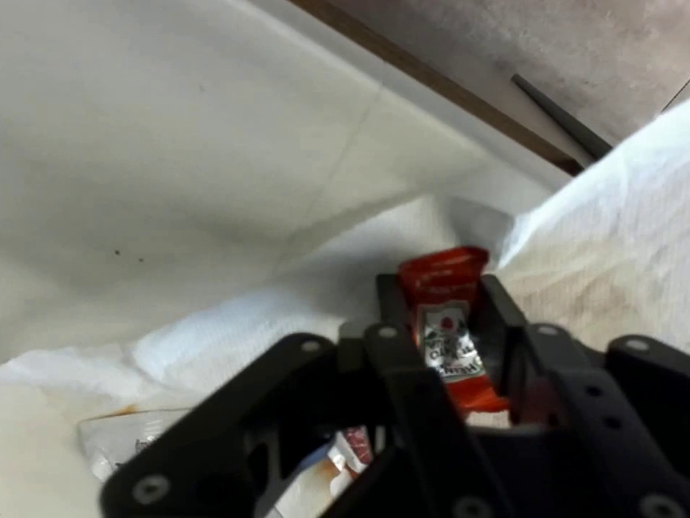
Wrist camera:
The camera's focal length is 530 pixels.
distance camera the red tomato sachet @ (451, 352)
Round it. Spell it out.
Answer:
sixteen centimetres
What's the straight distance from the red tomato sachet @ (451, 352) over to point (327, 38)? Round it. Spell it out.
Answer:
ten centimetres
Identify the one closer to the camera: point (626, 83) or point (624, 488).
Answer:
point (624, 488)
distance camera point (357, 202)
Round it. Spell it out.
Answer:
sixteen centimetres
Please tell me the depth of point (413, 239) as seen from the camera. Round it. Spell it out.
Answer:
sixteen centimetres
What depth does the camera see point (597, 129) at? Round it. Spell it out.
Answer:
ninety-seven centimetres
